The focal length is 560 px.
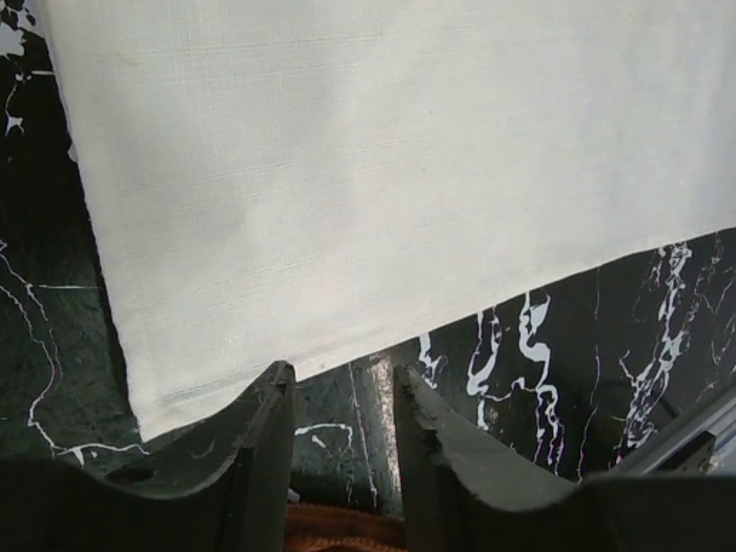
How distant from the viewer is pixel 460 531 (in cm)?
7.2

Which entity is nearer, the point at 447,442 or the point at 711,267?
the point at 447,442

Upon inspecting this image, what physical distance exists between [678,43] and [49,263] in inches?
11.93

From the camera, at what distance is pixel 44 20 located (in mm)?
143

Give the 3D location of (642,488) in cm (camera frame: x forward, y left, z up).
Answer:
(3.5, -1.7, -1.3)

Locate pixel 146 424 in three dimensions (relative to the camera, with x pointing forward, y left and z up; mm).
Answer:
(200, 82, -55)

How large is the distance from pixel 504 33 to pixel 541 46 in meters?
0.022

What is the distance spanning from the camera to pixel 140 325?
186mm

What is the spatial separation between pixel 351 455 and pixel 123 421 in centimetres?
11.5

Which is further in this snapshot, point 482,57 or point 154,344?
point 482,57

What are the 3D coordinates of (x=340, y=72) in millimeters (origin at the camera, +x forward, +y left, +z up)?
(192, 10, 69)

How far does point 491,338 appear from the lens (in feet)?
0.972

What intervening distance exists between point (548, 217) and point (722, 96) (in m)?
0.149

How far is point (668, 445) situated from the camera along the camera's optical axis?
1.645 ft

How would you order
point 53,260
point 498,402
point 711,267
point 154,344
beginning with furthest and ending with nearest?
point 711,267 > point 498,402 > point 154,344 > point 53,260

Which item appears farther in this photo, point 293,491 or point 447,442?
point 293,491

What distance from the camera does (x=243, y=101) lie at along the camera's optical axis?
17.8 cm

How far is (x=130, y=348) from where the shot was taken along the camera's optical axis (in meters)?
0.187

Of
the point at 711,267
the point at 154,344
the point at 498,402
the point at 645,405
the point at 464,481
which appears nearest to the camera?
the point at 464,481

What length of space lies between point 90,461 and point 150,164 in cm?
10.9

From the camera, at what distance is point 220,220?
18.8 centimetres

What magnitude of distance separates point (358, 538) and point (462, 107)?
0.201m

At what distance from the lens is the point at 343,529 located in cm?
26.1
